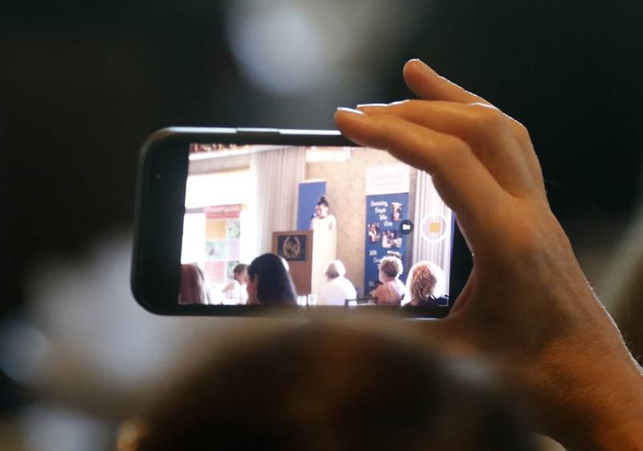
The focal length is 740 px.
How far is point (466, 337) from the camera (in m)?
0.259
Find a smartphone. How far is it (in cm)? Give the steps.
Pixel: (290, 228)
Edges: (136, 209), (468, 252)
Apparent size = √((468 − 136)² + (252 − 209)²) = 335 px
Real size ≈ 13.2 cm
Distance from the camera = focal length × real size ÷ apparent size = 740 × 13.2 ÷ 335 = 29.2 cm
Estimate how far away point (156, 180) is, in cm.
28.8
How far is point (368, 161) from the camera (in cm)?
29.7
